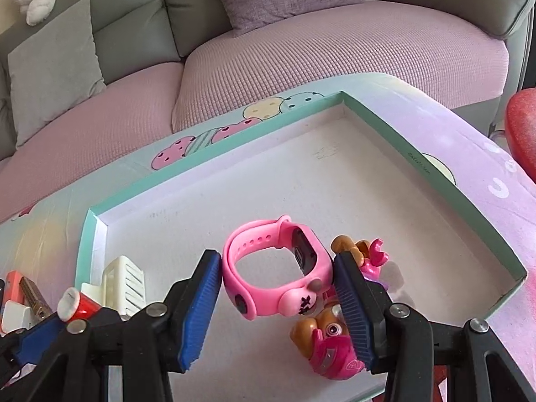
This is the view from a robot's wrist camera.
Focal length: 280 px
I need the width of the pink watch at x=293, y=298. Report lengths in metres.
0.046 metres
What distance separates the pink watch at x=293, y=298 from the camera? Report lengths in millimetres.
99 millimetres
